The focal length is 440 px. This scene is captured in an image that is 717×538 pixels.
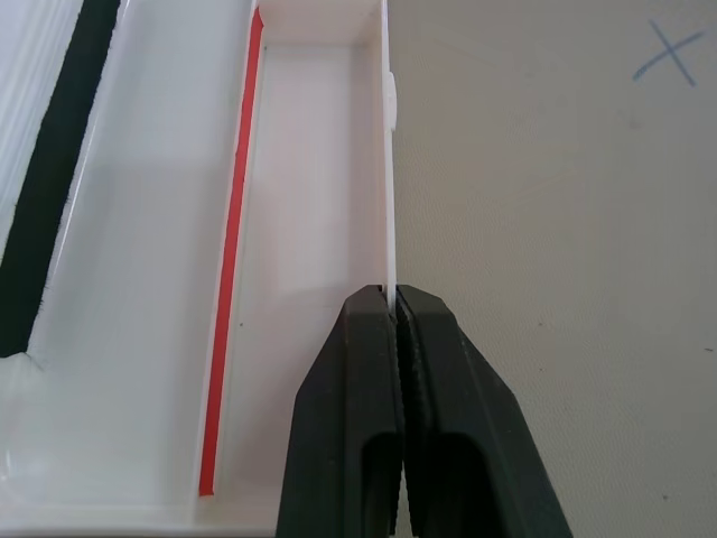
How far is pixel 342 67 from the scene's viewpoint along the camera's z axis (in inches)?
5.35

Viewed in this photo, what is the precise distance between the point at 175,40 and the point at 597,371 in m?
0.149

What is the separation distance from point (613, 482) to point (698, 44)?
0.463 ft

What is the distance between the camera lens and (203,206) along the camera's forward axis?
0.116 metres

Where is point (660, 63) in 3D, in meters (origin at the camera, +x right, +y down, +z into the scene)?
(0.097, -0.067, 0.139)

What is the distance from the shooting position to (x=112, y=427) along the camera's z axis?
9.6cm

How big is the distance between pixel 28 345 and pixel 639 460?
0.140m

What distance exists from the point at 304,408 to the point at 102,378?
6.1cm

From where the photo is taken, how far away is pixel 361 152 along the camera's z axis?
12.7 cm

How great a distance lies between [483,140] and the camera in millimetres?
123

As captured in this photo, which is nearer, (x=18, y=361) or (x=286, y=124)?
(x=18, y=361)

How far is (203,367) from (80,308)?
0.110ft

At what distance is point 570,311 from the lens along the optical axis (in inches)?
4.23

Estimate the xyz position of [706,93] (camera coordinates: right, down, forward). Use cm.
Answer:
(10.8, -5.5, 13.5)

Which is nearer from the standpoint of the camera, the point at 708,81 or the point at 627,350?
the point at 627,350

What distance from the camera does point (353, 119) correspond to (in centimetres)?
13.1

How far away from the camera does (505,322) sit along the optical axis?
0.105 meters

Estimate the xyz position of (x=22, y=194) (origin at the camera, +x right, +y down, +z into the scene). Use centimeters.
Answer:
(-7.8, -1.8, 10.2)

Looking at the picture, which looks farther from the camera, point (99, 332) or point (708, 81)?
point (708, 81)

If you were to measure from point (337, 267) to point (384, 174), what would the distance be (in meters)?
0.027

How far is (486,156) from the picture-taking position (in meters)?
0.121
